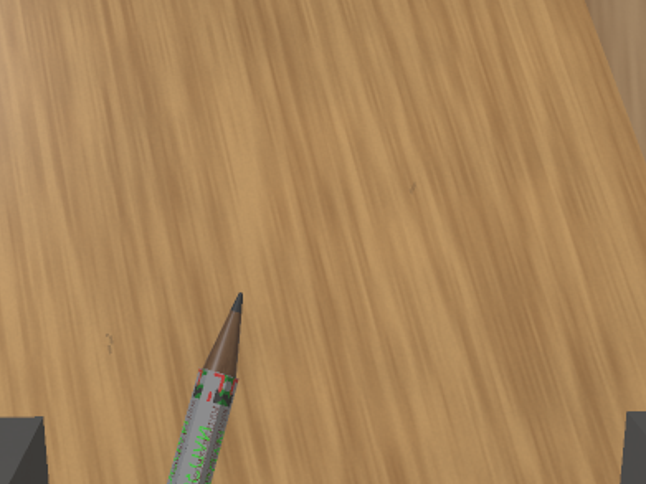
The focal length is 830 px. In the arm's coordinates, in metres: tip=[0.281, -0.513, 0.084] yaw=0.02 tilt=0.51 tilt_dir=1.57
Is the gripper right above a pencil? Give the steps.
Pencil: at (197, 448)
Going straight down, the gripper lands at: (319, 453)
Offset right in the picture ≈ -0.028 m
Offset up in the picture ≈ 0.002 m
Picture right, in the arm's axes = (cos(yaw), sin(yaw)) = (cos(0.02), sin(0.02)) = (1.000, 0.020)
Picture up, in the arm's axes = (-sin(yaw), cos(yaw)) = (-0.020, 1.000)
Move = offset right × picture right + offset up × picture up = -0.028 × (1.000, 0.020) + 0.002 × (-0.020, 1.000) = (-0.028, 0.001) m
New position = tip + move = (0.281, -0.513) + (-0.028, 0.001) = (0.253, -0.512) m
Length of the move = √((-0.028)² + 0.001²) = 0.028 m
Lined up (within 0.02 m)? 0.028 ≥ 0.02, so no
